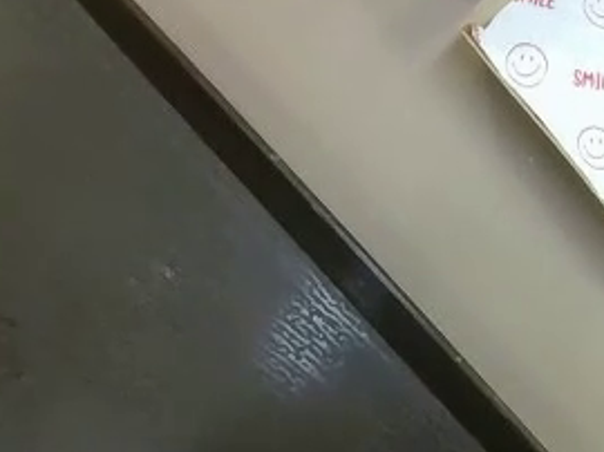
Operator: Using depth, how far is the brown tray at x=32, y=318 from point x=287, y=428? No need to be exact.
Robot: 12cm
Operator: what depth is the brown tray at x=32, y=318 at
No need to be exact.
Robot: 33cm
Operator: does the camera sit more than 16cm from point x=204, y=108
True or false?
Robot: true
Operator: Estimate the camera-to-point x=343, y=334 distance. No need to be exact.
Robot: 32cm
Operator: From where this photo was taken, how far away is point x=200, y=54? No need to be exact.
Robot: 34cm
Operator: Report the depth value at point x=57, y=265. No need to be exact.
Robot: 33cm
